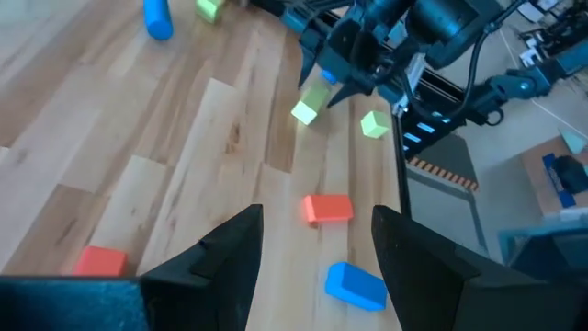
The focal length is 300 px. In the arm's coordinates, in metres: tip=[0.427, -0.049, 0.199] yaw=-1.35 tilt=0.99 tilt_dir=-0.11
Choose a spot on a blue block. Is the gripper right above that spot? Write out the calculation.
Blue block: at (355, 284)
Spot straight below the gripper: (205, 302)
Error right in the image: about 0.150 m
Error up in the image: about 0.023 m
Image right, in the arm's axes = (cos(yaw), sin(yaw)) = (cos(-1.35), sin(-1.35)) = (0.219, -0.976)
Image up, in the arm's axes = (-sin(yaw), cos(yaw)) = (0.976, 0.219)
Move = error right * image right + error up * image up = 0.150 * (0.219, -0.976) + 0.023 * (0.976, 0.219) = (0.055, -0.141) m
Target = tip + move = (0.427, -0.049) + (0.055, -0.141) = (0.482, -0.190) m
Length of the move = sqrt(0.055^2 + (-0.141)^2) = 0.151 m
Lined up (within 0.02 m)? 0.151 >= 0.02, so no
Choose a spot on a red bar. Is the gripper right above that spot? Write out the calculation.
Red bar: at (328, 208)
Spot straight below the gripper: (205, 302)
Error right in the image: about 0.130 m
Error up in the image: about 0.114 m
Image right, in the arm's axes = (cos(yaw), sin(yaw)) = (cos(-1.35), sin(-1.35)) = (0.219, -0.976)
Image up, in the arm's axes = (-sin(yaw), cos(yaw)) = (0.976, 0.219)
Move = error right * image right + error up * image up = 0.130 * (0.219, -0.976) + 0.114 * (0.976, 0.219) = (0.140, -0.102) m
Target = tip + move = (0.427, -0.049) + (0.140, -0.102) = (0.567, -0.151) m
Length of the move = sqrt(0.140^2 + (-0.102)^2) = 0.173 m
Lined up (within 0.02 m)? 0.173 >= 0.02, so no
